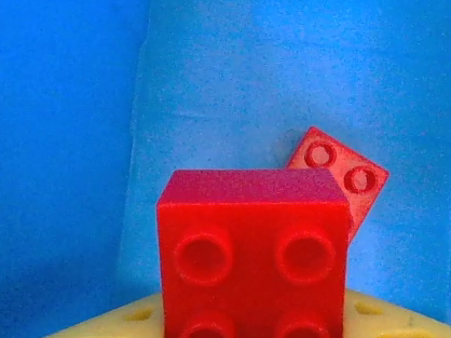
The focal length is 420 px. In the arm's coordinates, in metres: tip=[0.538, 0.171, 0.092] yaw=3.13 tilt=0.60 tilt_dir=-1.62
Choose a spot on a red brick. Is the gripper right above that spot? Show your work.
Red brick: pixel (256, 271)
Going straight down, the gripper lands at: (252, 313)
Offset right in the picture: about 0.000 m
Offset up in the picture: about 0.012 m
Picture right, in the arm's axes = (cos(yaw), sin(yaw)) = (cos(3.13), sin(3.13)) = (-1.000, 0.012)
Picture up, in the arm's axes = (-sin(yaw), cos(yaw)) = (-0.012, -1.000)
Move = offset right * picture right + offset up * picture up = 0.000 * (-1.000, 0.012) + 0.012 * (-0.012, -1.000) = (0.000, -0.012) m
New position = tip + move = (0.538, 0.171) + (0.000, -0.012) = (0.538, 0.159) m
Distance to move = sqrt(0.000^2 + (-0.012)^2) = 0.012 m
Lined up (within 0.02 m)? 0.012 < 0.02, so yes
